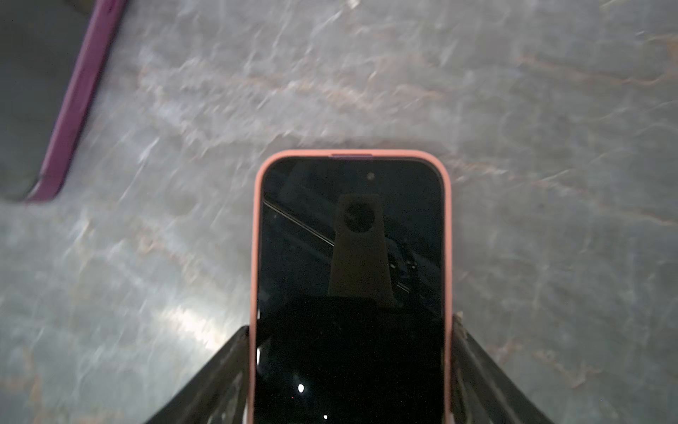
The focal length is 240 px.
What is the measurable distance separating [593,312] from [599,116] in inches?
2.64

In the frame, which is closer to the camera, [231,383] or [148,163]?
[231,383]

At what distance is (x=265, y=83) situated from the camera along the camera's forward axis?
0.304 ft

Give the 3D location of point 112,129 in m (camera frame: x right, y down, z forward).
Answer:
(-0.092, -0.027, 0.093)

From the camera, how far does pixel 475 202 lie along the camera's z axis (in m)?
0.088

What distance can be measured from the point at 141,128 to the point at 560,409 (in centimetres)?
18.4

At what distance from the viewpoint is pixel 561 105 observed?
8.8 centimetres

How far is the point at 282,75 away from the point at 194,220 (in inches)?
2.45

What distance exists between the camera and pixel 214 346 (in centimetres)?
9.0

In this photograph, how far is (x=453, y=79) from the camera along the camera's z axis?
0.294 ft

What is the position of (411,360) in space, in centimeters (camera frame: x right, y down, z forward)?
(2.1, 4.9, 7.9)

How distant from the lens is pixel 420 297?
0.265 ft

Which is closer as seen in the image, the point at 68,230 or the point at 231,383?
the point at 231,383

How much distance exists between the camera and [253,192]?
9.1 cm

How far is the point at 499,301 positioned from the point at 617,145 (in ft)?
0.226

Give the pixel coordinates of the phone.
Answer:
(350,257)

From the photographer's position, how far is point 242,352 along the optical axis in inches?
3.02

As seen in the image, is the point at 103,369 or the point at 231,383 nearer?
the point at 231,383
